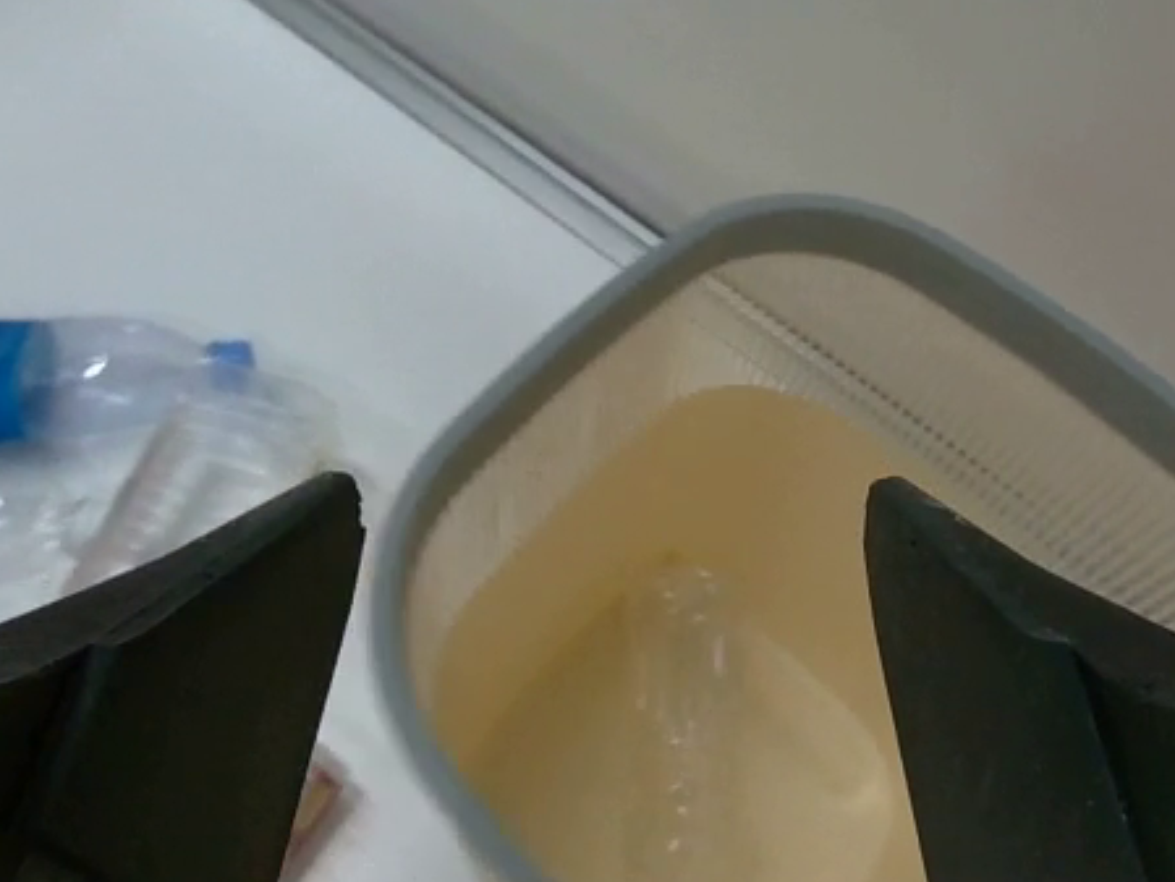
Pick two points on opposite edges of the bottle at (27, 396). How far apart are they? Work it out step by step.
Actual size ≈ 6.7 cm
Edges: (25, 321), (29, 441)
Size in the image = √((29 − 25)² + (441 − 321)²) = 120 px
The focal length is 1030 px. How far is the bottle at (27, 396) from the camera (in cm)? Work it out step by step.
Distance from the camera = focal length × actual size ÷ size in the image = 1030 × 6.7 ÷ 120 = 57.5 cm
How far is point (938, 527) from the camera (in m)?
0.12
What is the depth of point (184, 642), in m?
0.09
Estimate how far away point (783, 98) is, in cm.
59.6
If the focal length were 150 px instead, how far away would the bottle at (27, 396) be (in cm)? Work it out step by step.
Distance from the camera = focal length × actual size ÷ size in the image = 150 × 6.7 ÷ 120 = 8.4 cm
